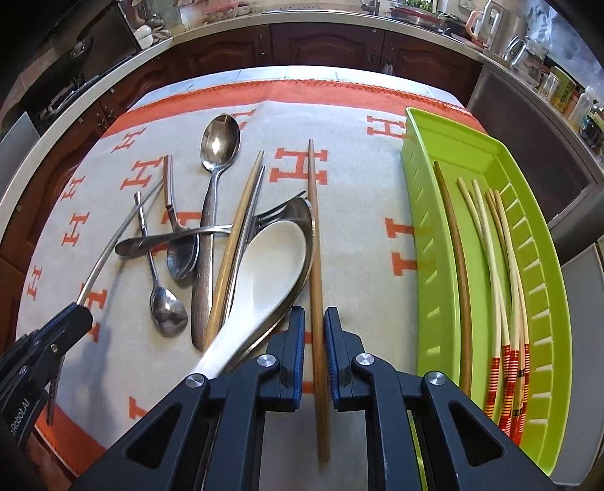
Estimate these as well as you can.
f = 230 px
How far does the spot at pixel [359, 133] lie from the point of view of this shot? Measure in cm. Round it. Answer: 21 centimeters
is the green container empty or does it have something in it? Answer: it has several chopsticks in it.
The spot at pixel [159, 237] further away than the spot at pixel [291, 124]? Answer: no
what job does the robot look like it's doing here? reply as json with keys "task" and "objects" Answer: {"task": "sorting chopsticks into a basket", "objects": ["chopsticks", "spoons", "green basket"]}
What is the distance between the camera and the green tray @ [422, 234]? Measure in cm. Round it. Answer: 13 centimeters
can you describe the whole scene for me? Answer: a dark gripper reaches over a table in a kitchen, covered with a white cloth that has orange patterns and edging. a pile of spoons, chopsticks and other utensils lies on the cloth, and a long green basket on the right holds several chopsticks. dark wooden cabinets and a curved counter run along the back.
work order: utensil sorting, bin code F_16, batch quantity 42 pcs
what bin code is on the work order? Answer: bin code F_16
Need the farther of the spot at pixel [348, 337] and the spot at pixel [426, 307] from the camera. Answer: the spot at pixel [426, 307]
